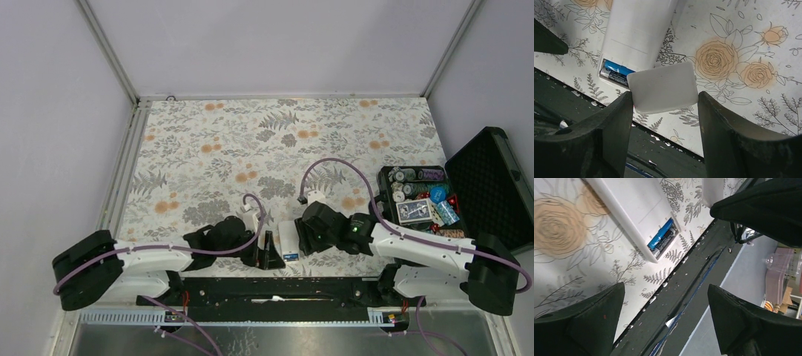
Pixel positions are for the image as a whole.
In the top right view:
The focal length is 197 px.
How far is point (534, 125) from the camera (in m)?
0.26
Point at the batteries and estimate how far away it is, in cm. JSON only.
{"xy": [613, 71], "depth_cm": 20.0}
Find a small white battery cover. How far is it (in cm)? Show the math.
Position in the image: (663, 85)
Endpoints: (658, 66), (667, 111)
Span in pixels = sqrt((667 - 658)^2 + (111 - 66)^2) = 46 px
True span: about 3.4 cm
Distance from the camera = focal length * true span / span in pixels = 197 * 3.4 / 46 = 14.6 cm
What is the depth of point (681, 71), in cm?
14.1
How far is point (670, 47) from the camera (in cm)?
19.3
